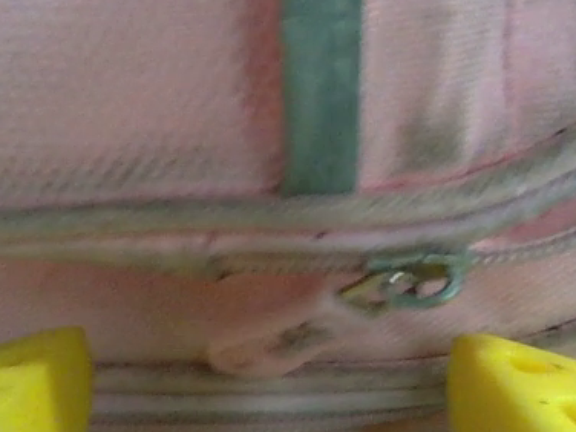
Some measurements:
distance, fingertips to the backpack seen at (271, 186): 33 millimetres
